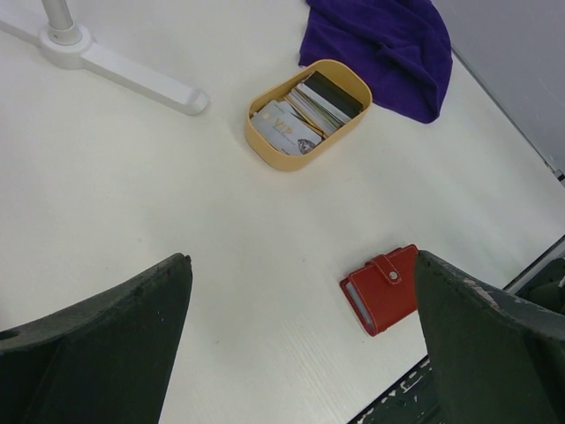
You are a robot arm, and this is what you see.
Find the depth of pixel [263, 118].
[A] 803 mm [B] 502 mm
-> [B] 502 mm
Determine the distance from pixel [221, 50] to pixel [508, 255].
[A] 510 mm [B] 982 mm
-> [A] 510 mm
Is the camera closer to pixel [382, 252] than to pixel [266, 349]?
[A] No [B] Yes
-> [A] No
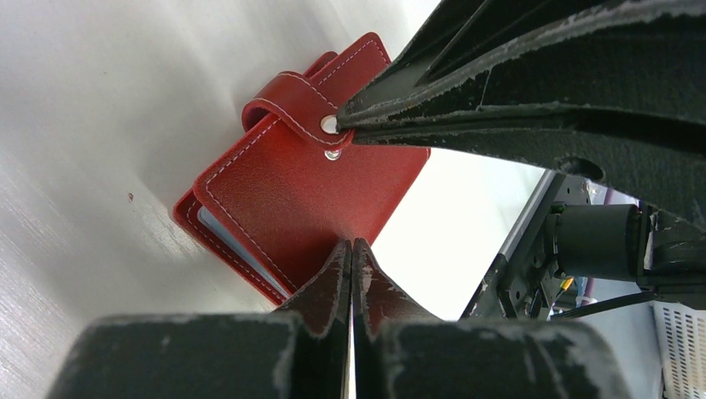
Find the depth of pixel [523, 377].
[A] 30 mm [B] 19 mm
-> [A] 30 mm
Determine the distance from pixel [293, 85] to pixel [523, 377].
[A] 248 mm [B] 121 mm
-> [B] 121 mm
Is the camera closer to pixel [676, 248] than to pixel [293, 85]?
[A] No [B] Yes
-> [A] No
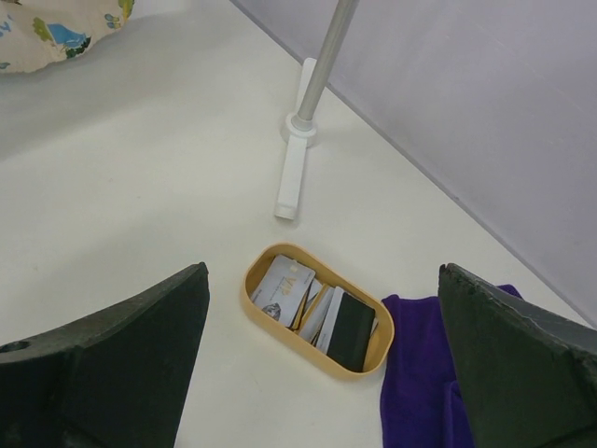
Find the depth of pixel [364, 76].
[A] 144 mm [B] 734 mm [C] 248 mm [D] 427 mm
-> [B] 734 mm
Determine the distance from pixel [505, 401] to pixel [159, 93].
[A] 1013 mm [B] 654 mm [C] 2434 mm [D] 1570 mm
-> [B] 654 mm
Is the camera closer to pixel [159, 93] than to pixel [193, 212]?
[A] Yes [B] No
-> [B] No
